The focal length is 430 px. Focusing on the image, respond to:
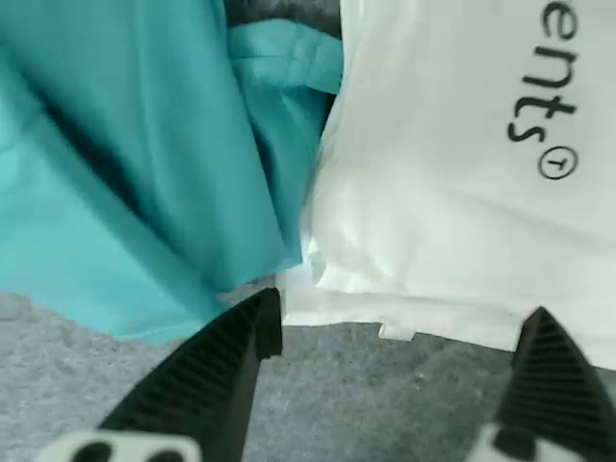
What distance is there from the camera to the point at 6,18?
8.4 cm

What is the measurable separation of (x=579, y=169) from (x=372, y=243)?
0.238 feet

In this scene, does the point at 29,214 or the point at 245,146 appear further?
the point at 245,146

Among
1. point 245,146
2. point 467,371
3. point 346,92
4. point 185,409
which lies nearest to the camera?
point 185,409

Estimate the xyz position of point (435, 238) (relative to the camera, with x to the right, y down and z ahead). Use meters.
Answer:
(0.046, 0.002, 0.155)

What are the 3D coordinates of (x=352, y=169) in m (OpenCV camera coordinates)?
(0.015, -0.020, 0.142)

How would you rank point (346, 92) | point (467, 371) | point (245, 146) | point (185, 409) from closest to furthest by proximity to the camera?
point (185, 409), point (245, 146), point (346, 92), point (467, 371)

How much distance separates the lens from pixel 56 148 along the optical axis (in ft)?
0.277

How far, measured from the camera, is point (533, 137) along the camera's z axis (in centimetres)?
14.4

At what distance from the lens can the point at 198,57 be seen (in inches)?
4.20

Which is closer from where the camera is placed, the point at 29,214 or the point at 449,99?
the point at 29,214

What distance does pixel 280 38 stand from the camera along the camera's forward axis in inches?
4.81

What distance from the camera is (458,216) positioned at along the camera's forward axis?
15.3 centimetres

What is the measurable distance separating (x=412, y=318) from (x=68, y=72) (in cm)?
13.7

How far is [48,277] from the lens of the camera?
0.354ft

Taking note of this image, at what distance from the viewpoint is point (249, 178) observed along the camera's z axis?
0.118 metres

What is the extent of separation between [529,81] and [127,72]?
118 millimetres

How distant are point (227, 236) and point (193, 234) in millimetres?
10

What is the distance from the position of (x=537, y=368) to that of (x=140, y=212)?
9.6cm

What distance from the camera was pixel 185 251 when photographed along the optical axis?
109 mm

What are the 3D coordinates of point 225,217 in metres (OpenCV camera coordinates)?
(-0.022, -0.004, 0.115)

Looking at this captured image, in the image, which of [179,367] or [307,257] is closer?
[179,367]

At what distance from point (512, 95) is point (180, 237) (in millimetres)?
111
